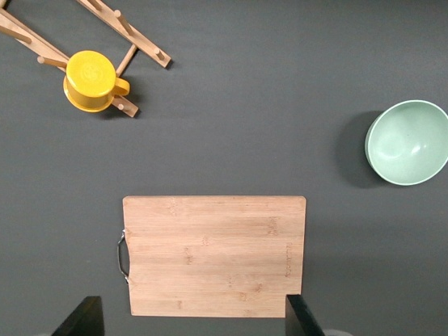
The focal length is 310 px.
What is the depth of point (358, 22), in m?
0.51
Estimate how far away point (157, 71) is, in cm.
53.3
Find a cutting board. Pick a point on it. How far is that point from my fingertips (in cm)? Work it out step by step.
Where the fingertips would meet: pixel (195, 315), depth ≈ 16.4 cm
Cutting board: pixel (211, 256), depth ≈ 58.3 cm
Forward = object depth - fingertip depth = 58.3 - 16.4 = 41.9 cm
Right of the fingertips ≈ 0.3 cm
Down from the fingertips ≈ 4.8 cm
Straight-line distance = √(forward² + right² + down²) = √(41.9² + 0.3² + 4.8²) = 42.2 cm
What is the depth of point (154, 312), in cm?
61.1
